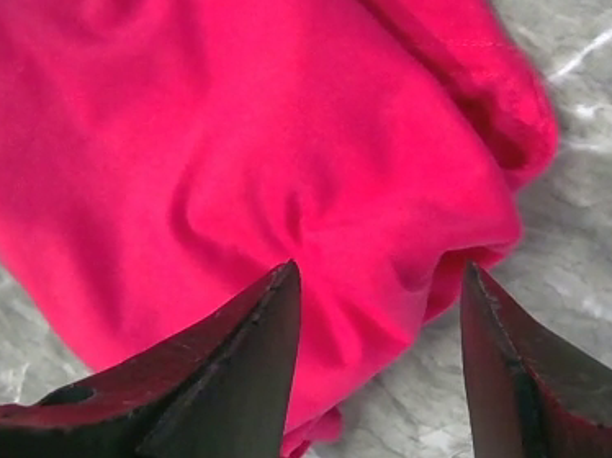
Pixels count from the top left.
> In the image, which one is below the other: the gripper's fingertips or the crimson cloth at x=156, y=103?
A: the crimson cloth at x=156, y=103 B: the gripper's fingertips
B: the gripper's fingertips
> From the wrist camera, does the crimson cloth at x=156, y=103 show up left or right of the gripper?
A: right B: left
B: left
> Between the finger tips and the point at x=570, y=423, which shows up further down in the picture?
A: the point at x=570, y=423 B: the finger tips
A: the point at x=570, y=423
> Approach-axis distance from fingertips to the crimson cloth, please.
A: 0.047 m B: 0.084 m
B: 0.084 m
